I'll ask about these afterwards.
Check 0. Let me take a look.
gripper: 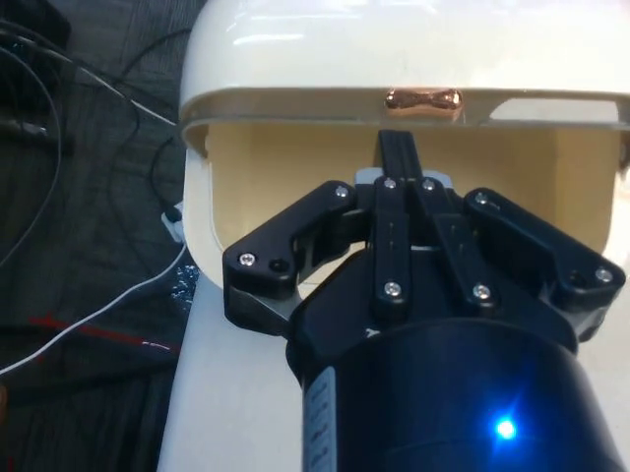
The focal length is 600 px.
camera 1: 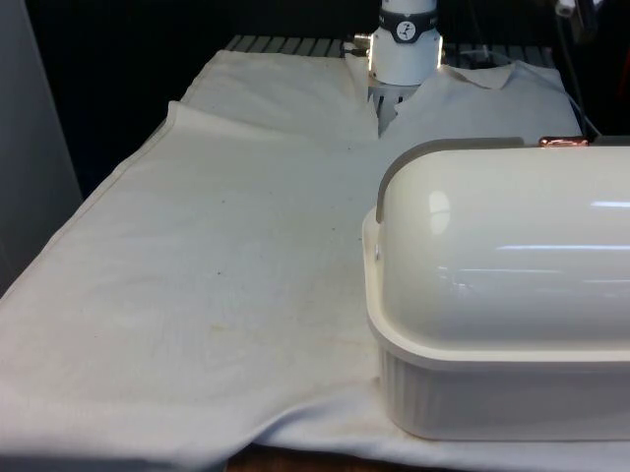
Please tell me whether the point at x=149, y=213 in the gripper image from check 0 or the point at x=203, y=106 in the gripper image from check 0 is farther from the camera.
point at x=149, y=213 in the gripper image from check 0
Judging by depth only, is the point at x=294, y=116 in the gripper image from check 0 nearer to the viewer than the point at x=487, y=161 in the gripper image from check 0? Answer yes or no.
Yes
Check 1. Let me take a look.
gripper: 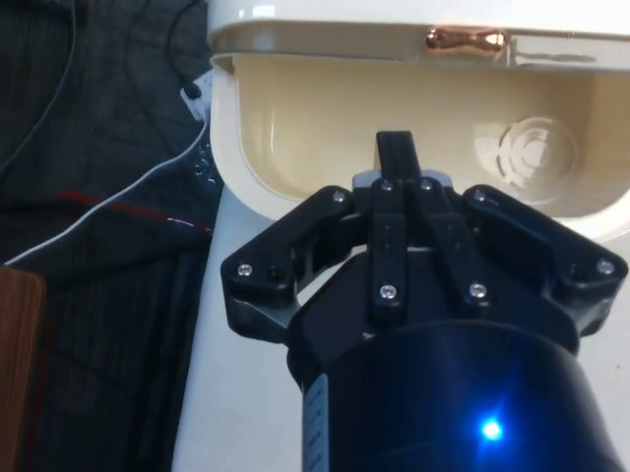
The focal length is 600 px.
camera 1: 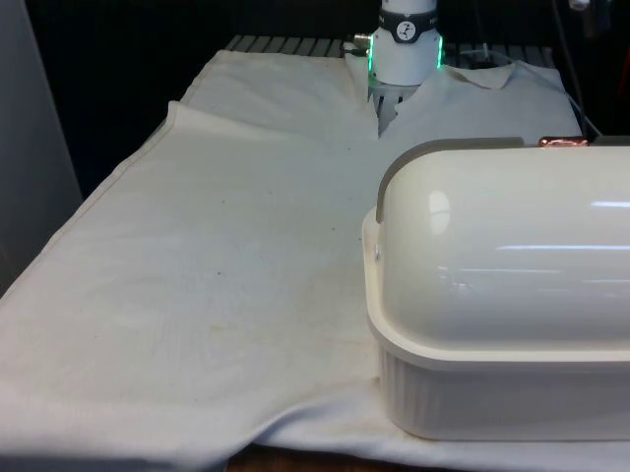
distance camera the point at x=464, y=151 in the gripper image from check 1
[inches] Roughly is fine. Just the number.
23
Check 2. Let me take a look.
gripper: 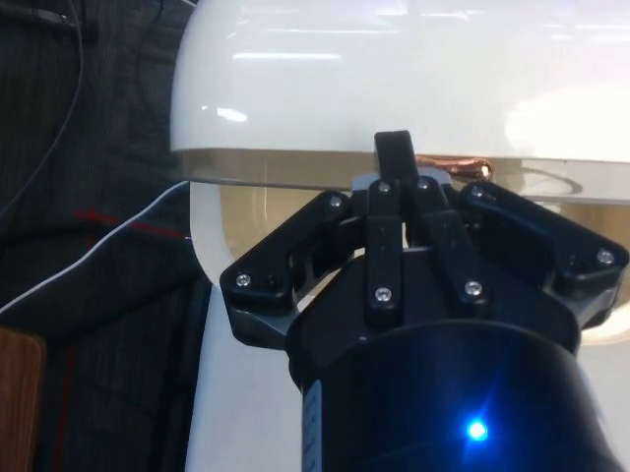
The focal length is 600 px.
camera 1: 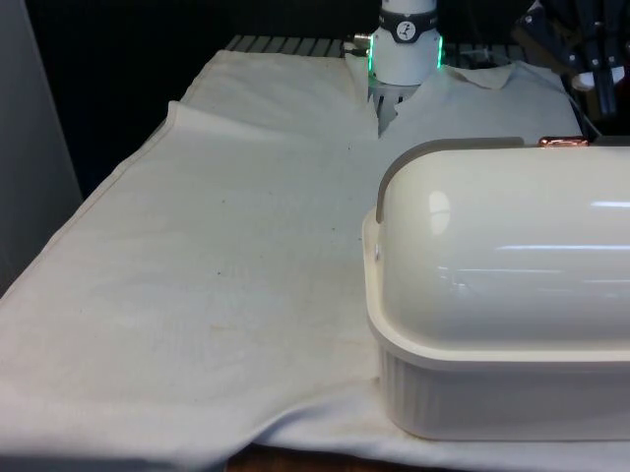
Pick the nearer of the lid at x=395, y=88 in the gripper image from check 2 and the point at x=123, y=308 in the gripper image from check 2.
lid at x=395, y=88 in the gripper image from check 2
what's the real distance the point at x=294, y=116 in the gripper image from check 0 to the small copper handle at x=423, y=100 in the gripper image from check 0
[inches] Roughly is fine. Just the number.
3
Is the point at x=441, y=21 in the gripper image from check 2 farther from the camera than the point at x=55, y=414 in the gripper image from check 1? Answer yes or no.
No
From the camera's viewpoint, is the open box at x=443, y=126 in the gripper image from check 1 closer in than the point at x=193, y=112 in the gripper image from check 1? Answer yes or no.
Yes
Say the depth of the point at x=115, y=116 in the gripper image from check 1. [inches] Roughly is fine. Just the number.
57
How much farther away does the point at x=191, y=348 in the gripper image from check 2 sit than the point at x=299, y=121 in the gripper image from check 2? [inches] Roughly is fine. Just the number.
45
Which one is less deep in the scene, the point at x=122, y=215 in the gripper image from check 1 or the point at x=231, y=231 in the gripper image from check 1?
point at x=231, y=231 in the gripper image from check 1
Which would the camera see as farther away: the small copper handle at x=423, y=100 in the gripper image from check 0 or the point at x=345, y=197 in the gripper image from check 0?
small copper handle at x=423, y=100 in the gripper image from check 0
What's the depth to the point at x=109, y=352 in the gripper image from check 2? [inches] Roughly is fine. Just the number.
60
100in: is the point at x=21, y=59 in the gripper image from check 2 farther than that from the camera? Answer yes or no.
No
